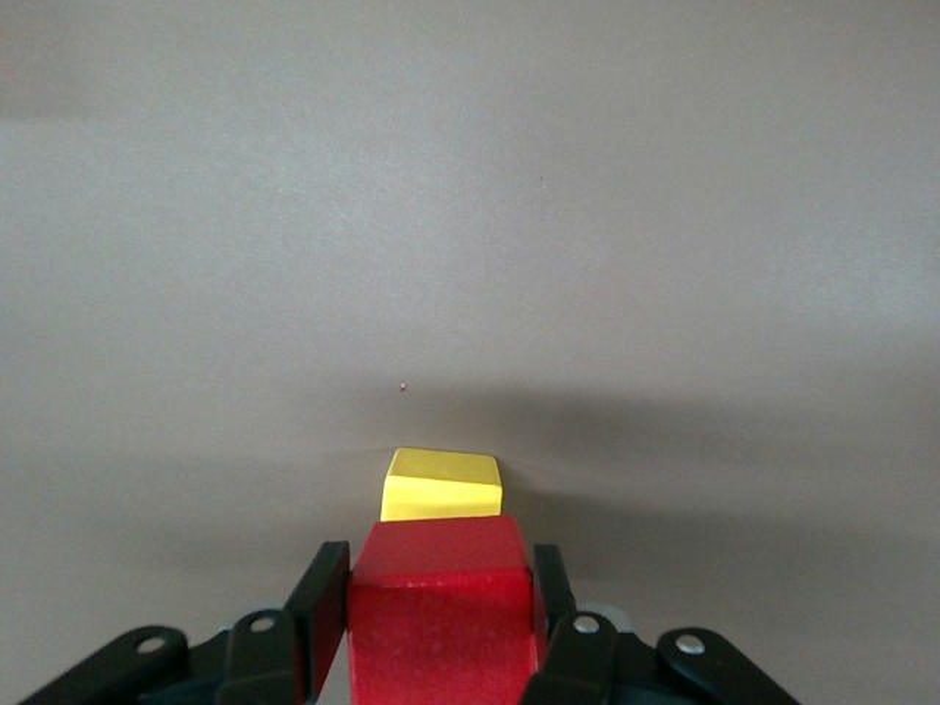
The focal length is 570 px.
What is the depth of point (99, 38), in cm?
25.7
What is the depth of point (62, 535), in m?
0.280
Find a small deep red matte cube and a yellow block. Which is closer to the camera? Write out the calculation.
Small deep red matte cube: pixel (438, 594), depth ≈ 14.5 cm
Yellow block: pixel (429, 483), depth ≈ 23.9 cm
Comparison: 14.5 < 23.9
Closer: small deep red matte cube
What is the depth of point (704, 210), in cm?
27.8
